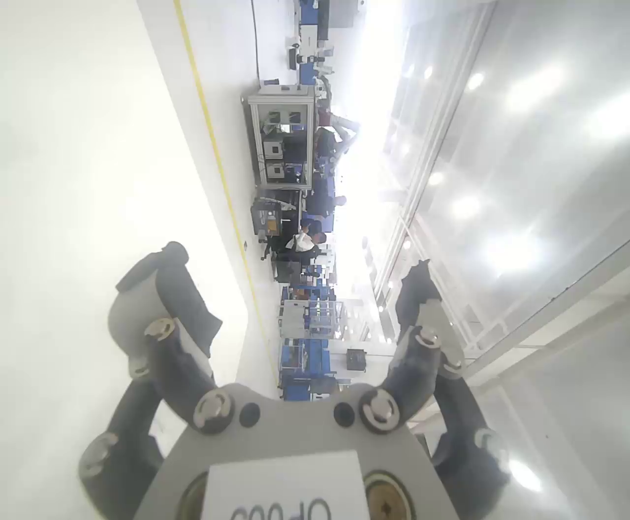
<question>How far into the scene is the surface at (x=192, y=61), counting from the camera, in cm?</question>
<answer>169.1 centimetres</answer>
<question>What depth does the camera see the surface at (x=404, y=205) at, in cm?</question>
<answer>712.9 centimetres</answer>
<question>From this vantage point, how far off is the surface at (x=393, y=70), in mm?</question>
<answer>6192 millimetres</answer>
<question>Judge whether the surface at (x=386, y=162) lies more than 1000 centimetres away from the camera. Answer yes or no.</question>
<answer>no</answer>
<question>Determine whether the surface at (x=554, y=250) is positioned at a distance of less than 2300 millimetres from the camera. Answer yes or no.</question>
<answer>no</answer>
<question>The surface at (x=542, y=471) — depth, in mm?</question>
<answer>3674 millimetres</answer>
